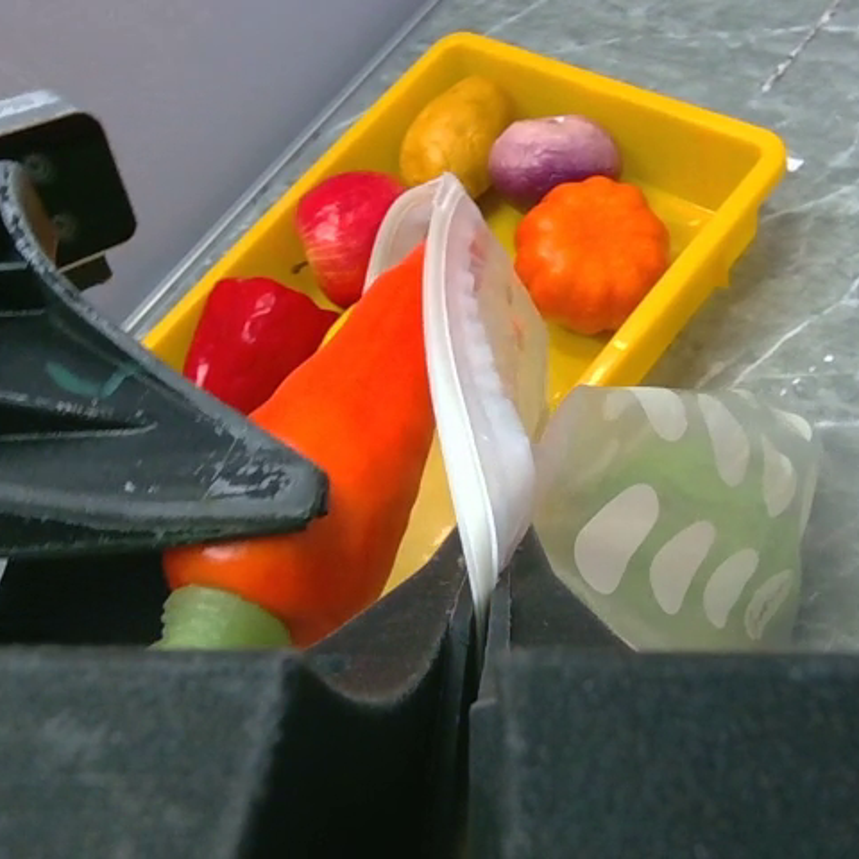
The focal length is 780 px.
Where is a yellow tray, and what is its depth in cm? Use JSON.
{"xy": [705, 161], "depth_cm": 42.0}
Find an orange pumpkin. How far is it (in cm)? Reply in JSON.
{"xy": [589, 237], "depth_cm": 38.9}
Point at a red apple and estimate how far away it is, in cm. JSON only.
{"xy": [342, 206], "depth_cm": 42.6}
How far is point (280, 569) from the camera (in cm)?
13.3
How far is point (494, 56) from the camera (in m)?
0.467
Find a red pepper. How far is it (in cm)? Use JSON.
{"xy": [263, 326], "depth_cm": 41.4}
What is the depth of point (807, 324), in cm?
40.7
